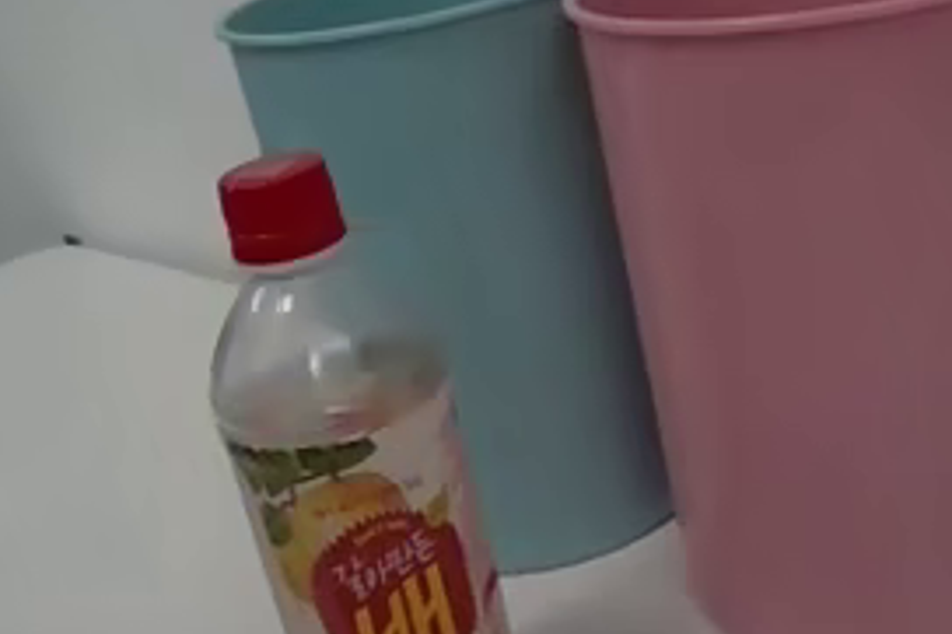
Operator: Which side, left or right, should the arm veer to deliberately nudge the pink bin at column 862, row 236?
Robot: Right.
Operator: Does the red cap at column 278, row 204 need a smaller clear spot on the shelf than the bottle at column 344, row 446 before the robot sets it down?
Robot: Yes.
